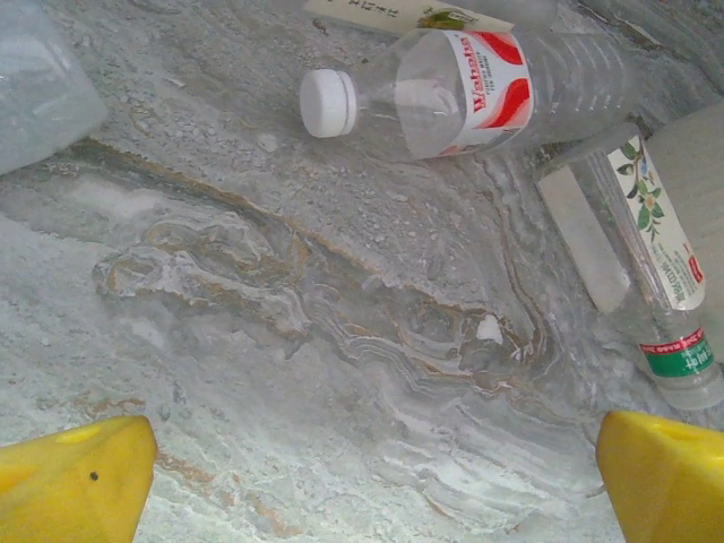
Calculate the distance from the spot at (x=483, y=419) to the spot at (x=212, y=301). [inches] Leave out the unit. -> 7.1
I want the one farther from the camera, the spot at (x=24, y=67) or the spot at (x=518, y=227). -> spot at (x=518, y=227)
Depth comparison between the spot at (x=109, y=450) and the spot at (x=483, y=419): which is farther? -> spot at (x=483, y=419)
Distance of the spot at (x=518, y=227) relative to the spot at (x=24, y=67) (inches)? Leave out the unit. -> 11.0
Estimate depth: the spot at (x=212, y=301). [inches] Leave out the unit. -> 8.7
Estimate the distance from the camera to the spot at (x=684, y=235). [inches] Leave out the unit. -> 11.5
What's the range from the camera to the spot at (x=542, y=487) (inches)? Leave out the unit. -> 11.6
